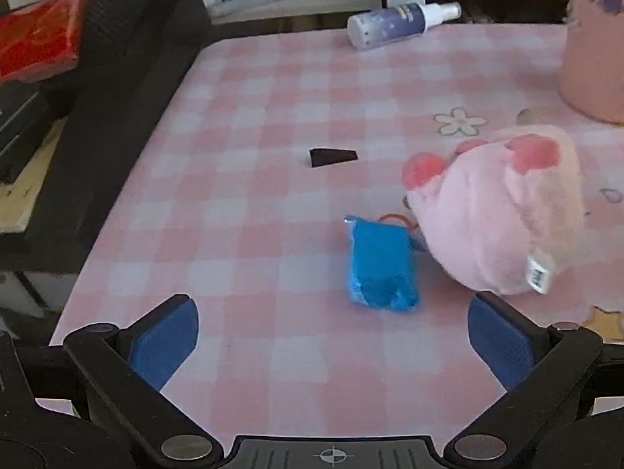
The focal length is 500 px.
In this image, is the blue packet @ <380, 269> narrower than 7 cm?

yep

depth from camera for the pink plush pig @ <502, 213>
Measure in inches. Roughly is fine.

It's about 8 in away.

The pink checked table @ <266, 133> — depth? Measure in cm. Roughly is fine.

The depth is 38 cm.

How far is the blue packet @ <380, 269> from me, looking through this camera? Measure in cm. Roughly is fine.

It's 24 cm away.

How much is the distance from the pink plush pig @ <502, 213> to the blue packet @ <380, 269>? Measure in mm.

About 68 mm apart.

